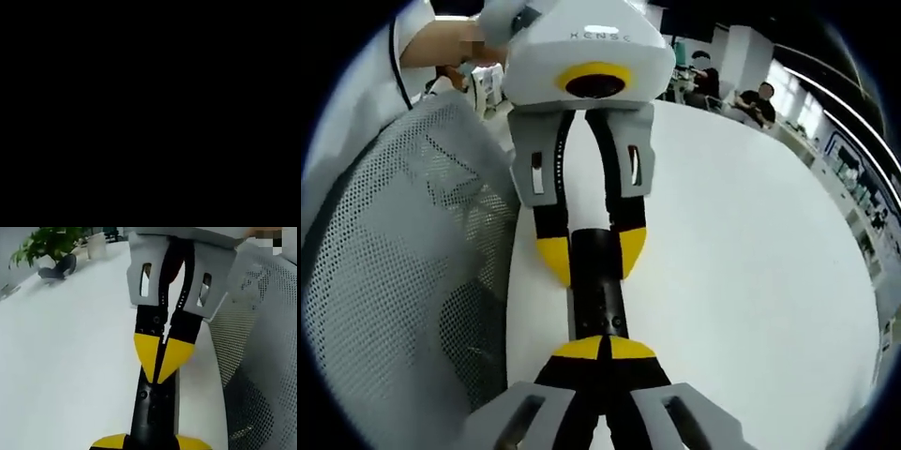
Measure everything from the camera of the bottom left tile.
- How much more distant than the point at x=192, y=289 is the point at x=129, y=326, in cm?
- about 12.8 centimetres
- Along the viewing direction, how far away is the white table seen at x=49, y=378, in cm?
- about 17.2 centimetres
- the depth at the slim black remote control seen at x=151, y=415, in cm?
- about 12.8 centimetres
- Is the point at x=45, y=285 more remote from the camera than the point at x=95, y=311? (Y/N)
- Y
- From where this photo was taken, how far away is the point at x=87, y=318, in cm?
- about 26.1 centimetres
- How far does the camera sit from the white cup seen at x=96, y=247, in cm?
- about 53.3 centimetres
